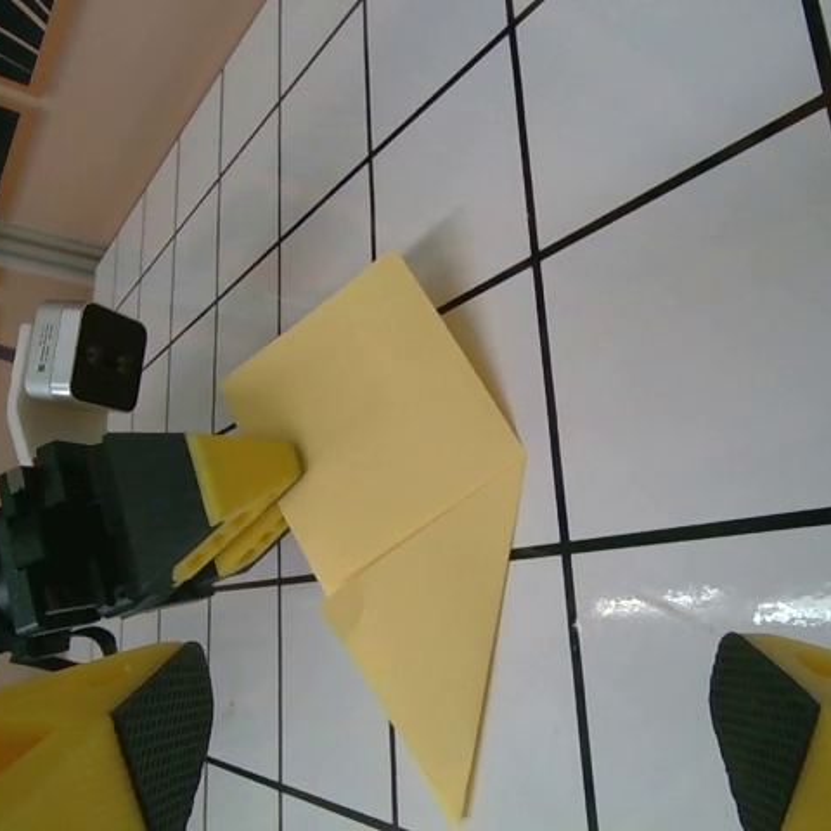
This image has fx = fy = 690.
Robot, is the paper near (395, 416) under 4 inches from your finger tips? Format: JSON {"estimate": false}
